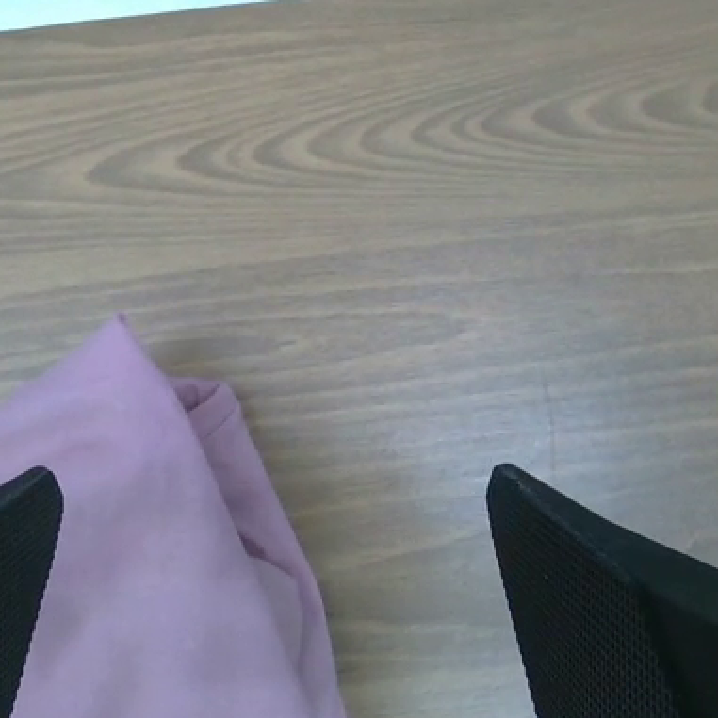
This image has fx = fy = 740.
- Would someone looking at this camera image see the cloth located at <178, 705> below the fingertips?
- Yes.
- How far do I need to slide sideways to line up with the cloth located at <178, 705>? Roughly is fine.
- That's 3 centimeters to the left.
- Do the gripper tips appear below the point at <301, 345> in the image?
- Yes.
